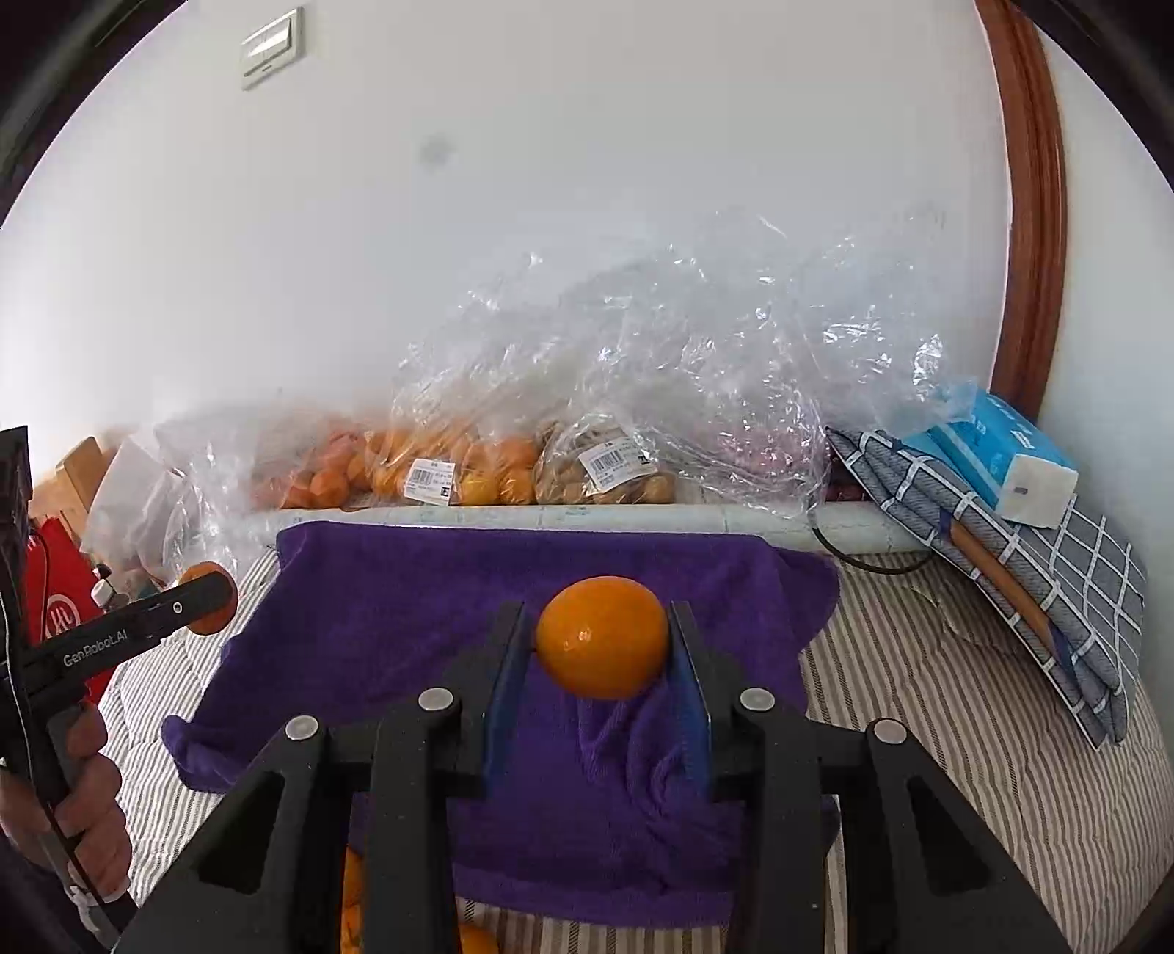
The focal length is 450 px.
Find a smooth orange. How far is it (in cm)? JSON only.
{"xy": [601, 641], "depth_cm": 9.9}
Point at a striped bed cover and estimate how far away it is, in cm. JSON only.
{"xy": [915, 647], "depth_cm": 21.8}
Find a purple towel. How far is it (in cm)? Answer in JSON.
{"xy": [593, 826], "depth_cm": 16.4}
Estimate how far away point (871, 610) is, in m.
0.247
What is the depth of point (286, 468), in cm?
35.2
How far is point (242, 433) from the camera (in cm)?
30.1
